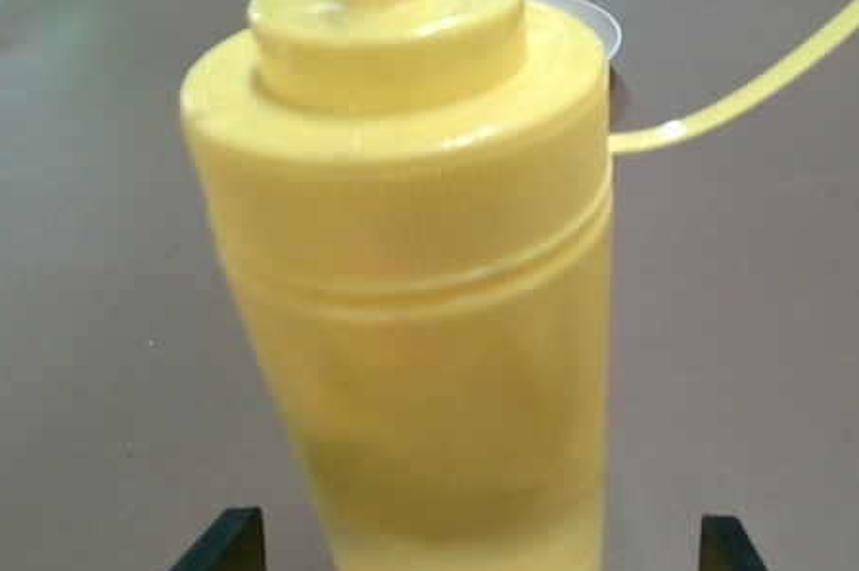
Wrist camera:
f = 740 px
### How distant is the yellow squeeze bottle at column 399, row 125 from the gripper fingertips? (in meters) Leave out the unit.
0.110

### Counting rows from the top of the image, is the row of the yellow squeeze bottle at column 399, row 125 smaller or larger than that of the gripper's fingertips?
smaller

